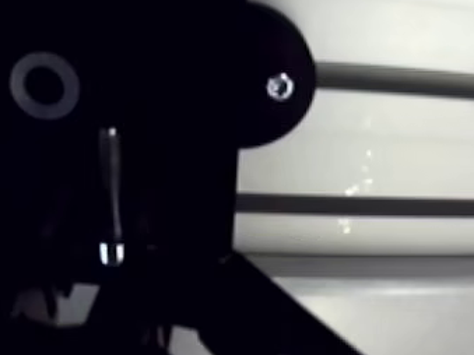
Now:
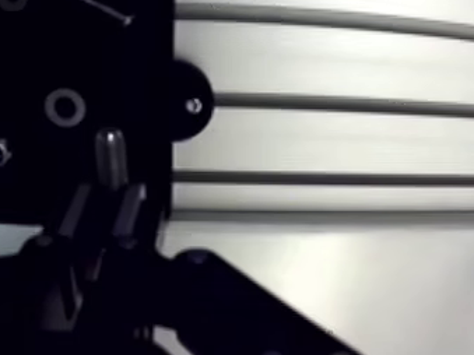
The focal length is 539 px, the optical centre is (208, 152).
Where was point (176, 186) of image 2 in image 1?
[239, 219]
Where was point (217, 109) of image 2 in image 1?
[320, 93]
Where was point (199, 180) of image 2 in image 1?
[275, 211]
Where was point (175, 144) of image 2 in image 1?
[243, 152]
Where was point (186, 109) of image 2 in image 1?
[267, 93]
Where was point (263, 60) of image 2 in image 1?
[403, 10]
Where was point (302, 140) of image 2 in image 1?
[449, 148]
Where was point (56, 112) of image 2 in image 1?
[29, 95]
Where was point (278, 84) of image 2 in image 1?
[425, 54]
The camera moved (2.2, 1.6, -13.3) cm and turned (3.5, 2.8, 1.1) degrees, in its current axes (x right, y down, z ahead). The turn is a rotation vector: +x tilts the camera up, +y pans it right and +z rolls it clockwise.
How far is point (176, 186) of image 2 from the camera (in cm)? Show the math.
In image 1: (239, 219)
Lens distortion: small
Corrected for the turn = (239, 219) rotated by (-3.5, -2.8, -1.1) degrees = (214, 252)
Disparity in y = 252 - 186 = 66 px
Pixels from centre = 252 - 152 = 100 px
Depth = (focal length · move down - pixels from centre · move ahead) / disparity = (539 · 1.6 - 100 · (-13.3)) / 66 = (862.4 - (-1330)) / 66 = 2192.4 / 66 = 33.2 cm
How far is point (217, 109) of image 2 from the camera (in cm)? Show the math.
In image 1: (320, 93)
Lens distortion: small
Corrected for the turn = (320, 93) rotated by (-3.5, -2.8, -1.1) degrees = (291, 125)
Disparity in x = 291 - 217 = 74 px
Pixels from centre = 291 - 208 = 83 px
Depth = (focal length · move right - pixels from centre · move ahead) / disparity = (539 · 2.2 - 83 · (-13.3)) / 74 = (1185.8 - (-1103.9)) / 74 = 2289.7 / 74 = 30.9 cm
